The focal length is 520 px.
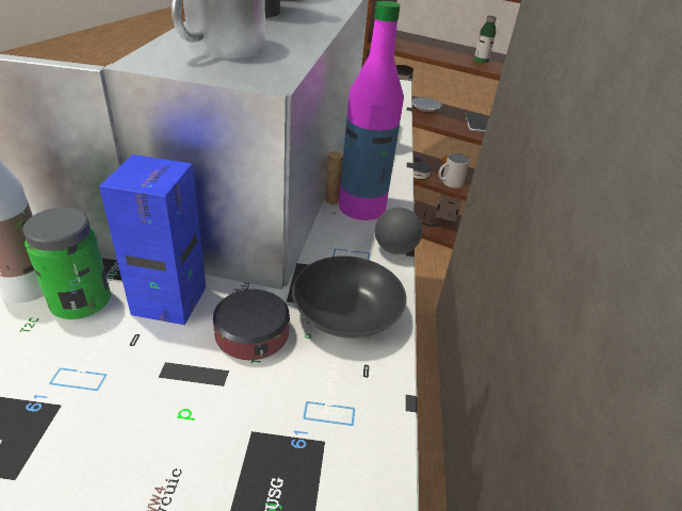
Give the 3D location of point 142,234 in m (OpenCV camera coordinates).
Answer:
(-0.202, -0.021, 0.526)

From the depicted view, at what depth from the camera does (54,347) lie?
56.2 centimetres

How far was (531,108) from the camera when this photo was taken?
3.262 feet

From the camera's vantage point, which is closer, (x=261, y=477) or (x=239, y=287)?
(x=261, y=477)

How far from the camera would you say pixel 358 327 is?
0.617 metres

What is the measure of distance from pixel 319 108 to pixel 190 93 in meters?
0.187

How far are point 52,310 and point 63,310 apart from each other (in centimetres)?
1.7

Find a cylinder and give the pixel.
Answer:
[334, 177]

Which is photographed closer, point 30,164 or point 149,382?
point 149,382

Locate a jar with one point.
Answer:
(67, 262)

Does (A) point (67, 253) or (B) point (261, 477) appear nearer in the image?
(B) point (261, 477)

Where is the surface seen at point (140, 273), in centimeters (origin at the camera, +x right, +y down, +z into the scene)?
(-21.8, 1.9, 56.1)

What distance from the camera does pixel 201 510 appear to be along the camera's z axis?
441mm

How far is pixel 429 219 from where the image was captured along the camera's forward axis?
2204 millimetres

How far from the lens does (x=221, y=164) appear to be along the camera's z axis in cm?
56.6

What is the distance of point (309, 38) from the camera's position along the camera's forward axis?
659mm

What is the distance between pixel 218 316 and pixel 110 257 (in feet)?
0.682

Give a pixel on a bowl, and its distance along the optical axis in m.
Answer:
[348,296], 0.658 m

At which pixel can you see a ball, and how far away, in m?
(399,230), 0.695 m

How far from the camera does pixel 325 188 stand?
831 millimetres

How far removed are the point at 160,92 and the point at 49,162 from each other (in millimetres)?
175
